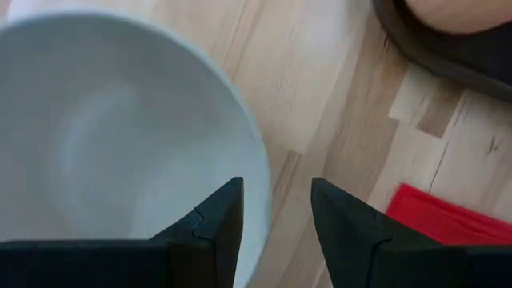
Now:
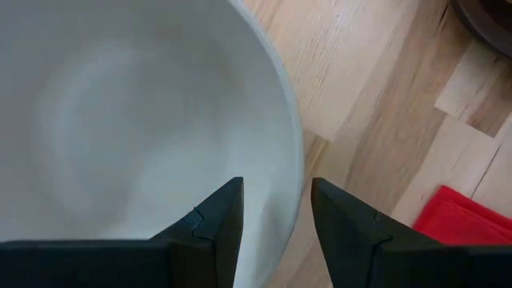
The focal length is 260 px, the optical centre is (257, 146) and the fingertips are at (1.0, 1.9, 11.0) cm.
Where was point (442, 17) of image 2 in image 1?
[384, 45]
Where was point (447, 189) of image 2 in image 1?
[407, 186]
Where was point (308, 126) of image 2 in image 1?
[281, 144]
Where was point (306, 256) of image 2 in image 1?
[294, 253]
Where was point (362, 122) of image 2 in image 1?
[329, 135]
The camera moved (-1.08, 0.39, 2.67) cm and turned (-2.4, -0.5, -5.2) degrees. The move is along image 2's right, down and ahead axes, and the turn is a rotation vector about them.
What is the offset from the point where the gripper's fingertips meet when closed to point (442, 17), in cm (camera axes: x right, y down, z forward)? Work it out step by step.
Same point in image 1: (384, 45)
Lens distortion: small
Corrected for the turn = (384, 45) rotated by (2.4, 0.5, 5.2) degrees = (398, 44)
Parallax in x = 398 − 442 = -44 px
Pixels from centre = 398 − 257 = 141 px
Depth = (focal length × move right − pixels from centre × move ahead) ÷ parallax = (260 × (-1.08) − 141 × 2.67) ÷ (-44) = (-280.8 − 376.47) ÷ (-44) = -657.27 ÷ (-44) = 14.9 cm
Right of the camera = (x − centre x) × depth ÷ focal length = (442 − 257) × 14.9 ÷ 260 = 10.6 cm
Down from the camera = (y − centre y) × depth ÷ focal length = (17 − 146) × 14.9 ÷ 260 = -7.4 cm
From the fingertips = (right, down, depth) − fingertips = (10.6, -7.4, 14.9) − (1.0, 1.9, 11.0) = (9.6, -9.3, 3.9) cm
Between the fingers? no
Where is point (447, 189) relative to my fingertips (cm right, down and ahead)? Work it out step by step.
Same point in image 1: (407, 186)
Lens distortion: small
Corrected for the turn = (407, 186) rotated by (2.4, 0.5, 5.2) degrees = (405, 189)
Parallax in x = 405 − 447 = -42 px
Pixels from centre = 405 − 257 = 148 px
Depth = (focal length × move right − pixels from centre × move ahead) ÷ parallax = (260 × (-1.08) − 148 × 2.67) ÷ (-42) = (-280.8 − 395.16) ÷ (-42) = -675.96 ÷ (-42) = 16.1 cm
Right of the camera = (x − centre x) × depth ÷ focal length = (447 − 257) × 16.1 ÷ 260 = 11.8 cm
Down from the camera = (y − centre y) × depth ÷ focal length = (189 − 146) × 16.1 ÷ 260 = 2.7 cm
From the fingertips = (right, down, depth) − fingertips = (11.8, 2.7, 16.1) − (1.0, 1.9, 11.0) = (10.8, 0.8, 5.1) cm
Between the fingers? no
